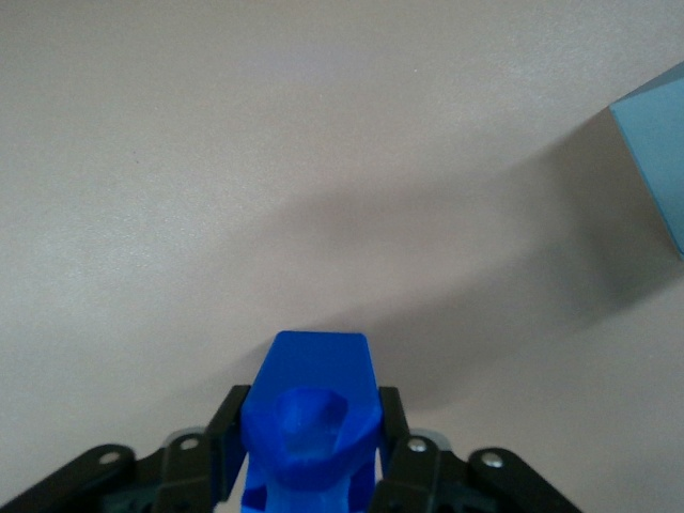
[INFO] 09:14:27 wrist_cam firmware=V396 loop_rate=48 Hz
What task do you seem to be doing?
Possibly picking up a block
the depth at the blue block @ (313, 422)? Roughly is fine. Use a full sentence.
The blue block @ (313, 422) sits 5 inches from the camera.
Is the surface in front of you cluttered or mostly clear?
The surface is mostly clear.
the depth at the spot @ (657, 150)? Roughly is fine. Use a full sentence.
The z-distance from the camera to the spot @ (657, 150) is 7 inches.
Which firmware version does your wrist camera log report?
The log reports firmware version V396.
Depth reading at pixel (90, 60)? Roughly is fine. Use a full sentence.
In camera coordinates, pixel (90, 60) has a depth of 8 inches.
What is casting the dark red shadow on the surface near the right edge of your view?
The shadow there isn't red; it's a grayish-brown shadow that extends from the blue block-like object at the right edge.
